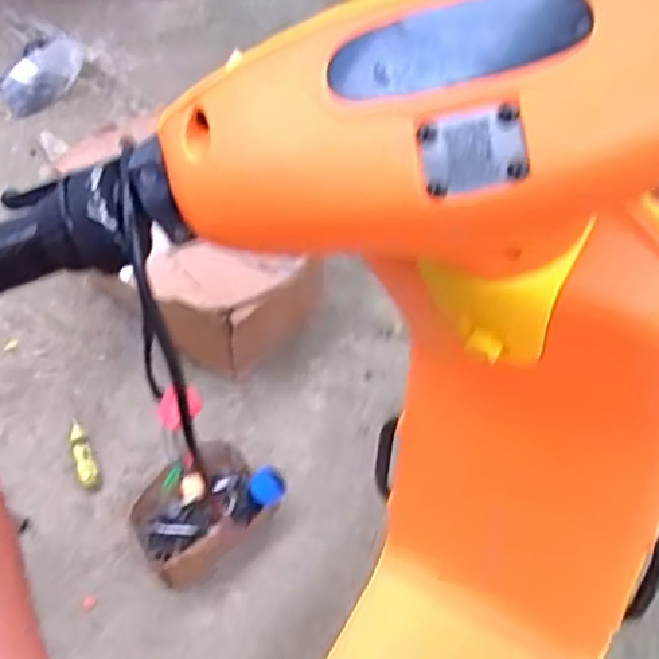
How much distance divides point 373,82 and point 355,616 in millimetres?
782

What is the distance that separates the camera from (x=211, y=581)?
1224 mm

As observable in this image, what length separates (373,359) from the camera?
4.682ft

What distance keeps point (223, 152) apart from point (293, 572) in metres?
0.967

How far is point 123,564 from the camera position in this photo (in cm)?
123.5

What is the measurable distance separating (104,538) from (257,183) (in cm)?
102.4

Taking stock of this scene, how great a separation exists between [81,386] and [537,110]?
4.126ft

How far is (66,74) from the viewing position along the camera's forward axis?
1.949 meters

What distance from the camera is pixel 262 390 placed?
142.0 cm

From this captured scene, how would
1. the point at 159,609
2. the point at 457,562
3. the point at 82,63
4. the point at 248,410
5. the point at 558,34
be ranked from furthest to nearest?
the point at 82,63 > the point at 248,410 > the point at 159,609 > the point at 457,562 > the point at 558,34

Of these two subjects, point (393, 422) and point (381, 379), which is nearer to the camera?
point (393, 422)

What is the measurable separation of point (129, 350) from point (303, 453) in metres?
0.391

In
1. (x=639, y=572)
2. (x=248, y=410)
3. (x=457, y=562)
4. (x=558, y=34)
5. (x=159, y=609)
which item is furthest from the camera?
(x=248, y=410)

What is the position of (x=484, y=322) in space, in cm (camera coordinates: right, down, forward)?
(10.9, -0.5, 53.0)

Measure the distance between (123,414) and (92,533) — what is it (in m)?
0.211

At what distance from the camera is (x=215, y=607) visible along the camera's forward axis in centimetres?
120.5

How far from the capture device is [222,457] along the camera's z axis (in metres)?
1.313

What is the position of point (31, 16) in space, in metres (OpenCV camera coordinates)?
(-0.786, -0.830, 2.054)

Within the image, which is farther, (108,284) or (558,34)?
(108,284)

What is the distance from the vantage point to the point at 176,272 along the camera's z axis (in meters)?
1.288

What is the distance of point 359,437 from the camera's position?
1.354m

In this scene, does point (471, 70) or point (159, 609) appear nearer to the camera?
point (471, 70)

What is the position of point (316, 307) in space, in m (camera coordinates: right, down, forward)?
(-0.023, -0.044, 1.486)
